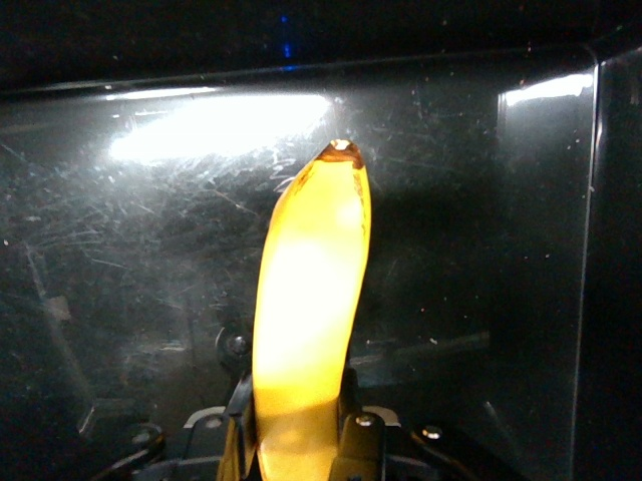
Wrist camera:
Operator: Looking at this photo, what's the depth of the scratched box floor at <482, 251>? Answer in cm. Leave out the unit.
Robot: 16.2
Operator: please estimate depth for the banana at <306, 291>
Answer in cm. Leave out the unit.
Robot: 12.6
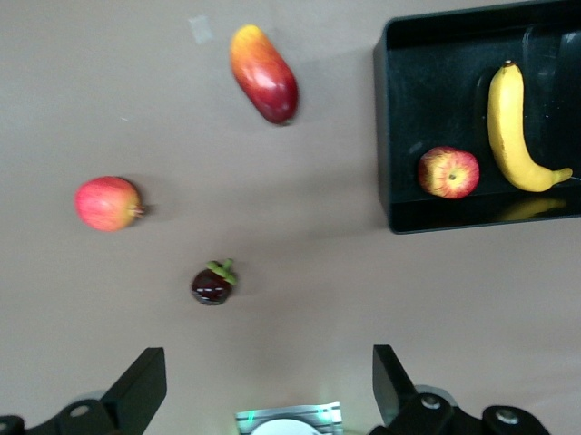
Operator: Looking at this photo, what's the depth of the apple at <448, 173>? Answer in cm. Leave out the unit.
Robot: 44.5
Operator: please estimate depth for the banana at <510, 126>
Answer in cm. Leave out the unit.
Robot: 45.1
